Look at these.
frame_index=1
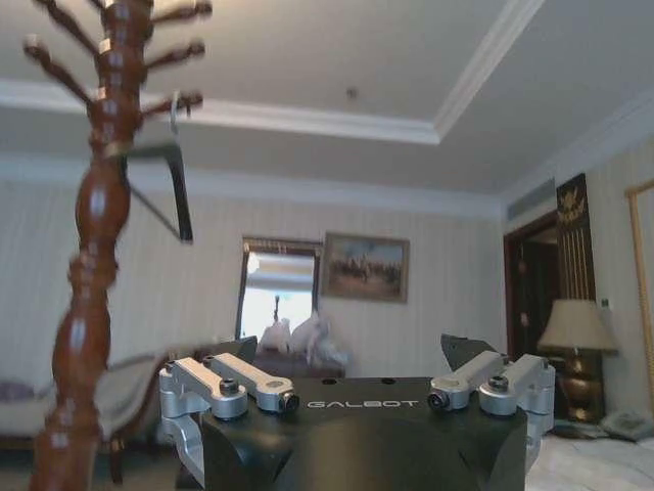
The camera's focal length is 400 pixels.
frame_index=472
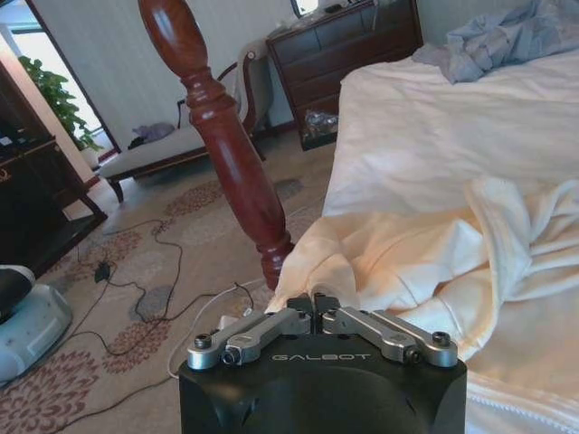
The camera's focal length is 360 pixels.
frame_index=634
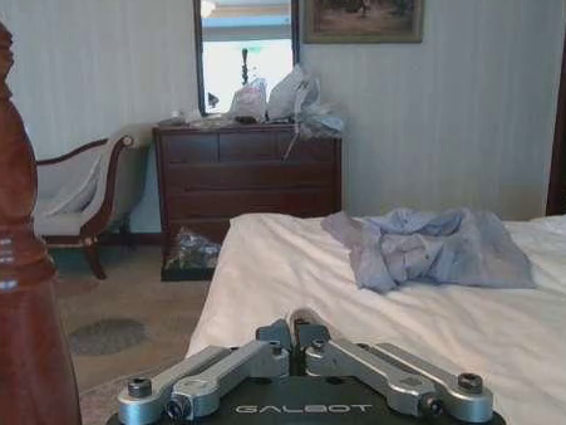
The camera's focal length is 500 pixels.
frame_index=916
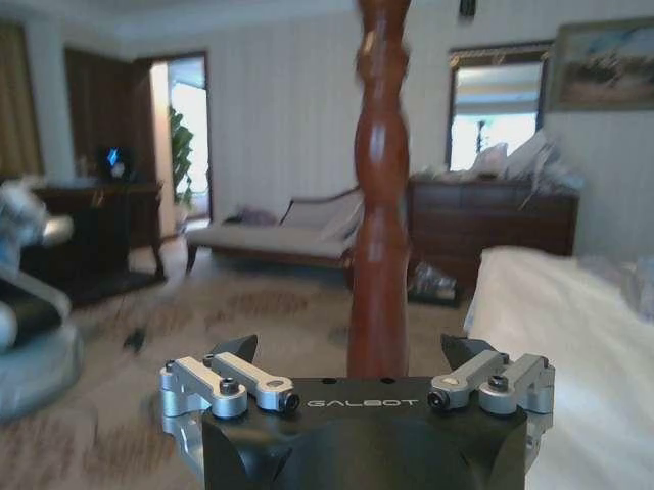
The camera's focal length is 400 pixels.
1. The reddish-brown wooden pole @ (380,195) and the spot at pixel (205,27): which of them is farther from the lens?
the spot at pixel (205,27)
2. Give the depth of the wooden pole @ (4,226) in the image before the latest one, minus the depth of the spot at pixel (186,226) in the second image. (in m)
-1.88 m
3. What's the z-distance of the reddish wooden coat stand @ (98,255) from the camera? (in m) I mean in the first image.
about 0.65 m
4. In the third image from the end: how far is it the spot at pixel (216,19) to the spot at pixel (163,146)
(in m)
about 1.27 m
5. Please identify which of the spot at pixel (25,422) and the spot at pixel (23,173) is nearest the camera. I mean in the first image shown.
the spot at pixel (25,422)
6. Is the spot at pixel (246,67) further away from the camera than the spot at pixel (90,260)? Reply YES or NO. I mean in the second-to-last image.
YES
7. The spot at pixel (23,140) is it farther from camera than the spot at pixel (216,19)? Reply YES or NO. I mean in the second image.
NO
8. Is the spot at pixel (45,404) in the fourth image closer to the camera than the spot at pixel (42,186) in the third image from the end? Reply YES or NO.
YES
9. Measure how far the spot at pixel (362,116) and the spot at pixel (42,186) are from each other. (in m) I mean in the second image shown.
about 2.94 m
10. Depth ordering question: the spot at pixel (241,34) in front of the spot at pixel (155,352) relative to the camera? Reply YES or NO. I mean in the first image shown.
YES
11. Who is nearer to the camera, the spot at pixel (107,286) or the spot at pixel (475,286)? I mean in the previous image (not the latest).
the spot at pixel (475,286)
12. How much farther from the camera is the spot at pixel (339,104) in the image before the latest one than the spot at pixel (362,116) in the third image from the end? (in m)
2.50 m
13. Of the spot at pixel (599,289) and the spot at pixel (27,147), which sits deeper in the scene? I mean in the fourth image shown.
the spot at pixel (27,147)
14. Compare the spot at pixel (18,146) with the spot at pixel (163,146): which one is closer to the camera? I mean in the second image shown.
the spot at pixel (18,146)
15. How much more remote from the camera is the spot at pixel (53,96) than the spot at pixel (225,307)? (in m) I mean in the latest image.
about 0.96 m
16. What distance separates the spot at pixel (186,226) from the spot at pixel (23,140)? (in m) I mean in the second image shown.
about 1.50 m
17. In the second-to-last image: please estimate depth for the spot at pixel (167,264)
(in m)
about 2.95 m
